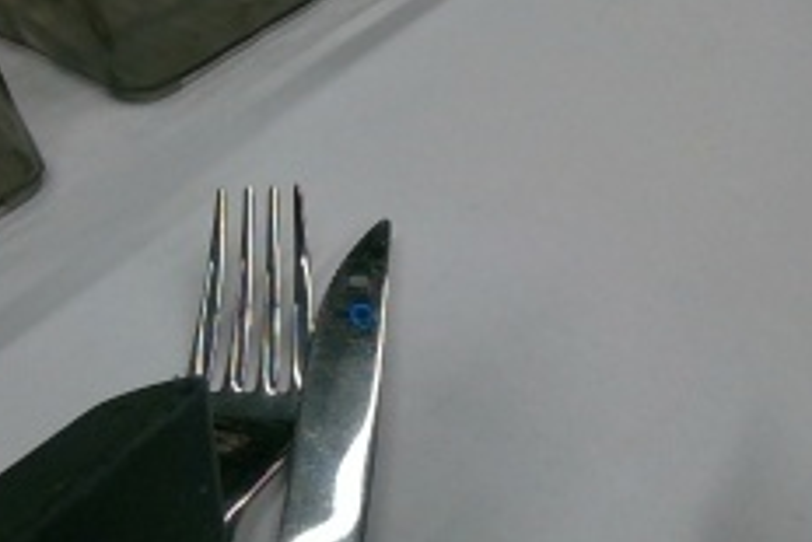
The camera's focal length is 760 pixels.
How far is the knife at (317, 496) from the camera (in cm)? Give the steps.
Actual size ~ 1.4 cm
Endpoints: (286, 493), (366, 501)
Size in pixels = sqrt((366 - 286)**2 + (501 - 493)**2) = 80 px
Depth = focal length * actual size / size in pixels = 760 * 1.4 / 80 = 13.3 cm
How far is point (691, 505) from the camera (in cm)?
14.4
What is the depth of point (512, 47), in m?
0.233
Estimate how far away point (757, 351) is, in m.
0.168
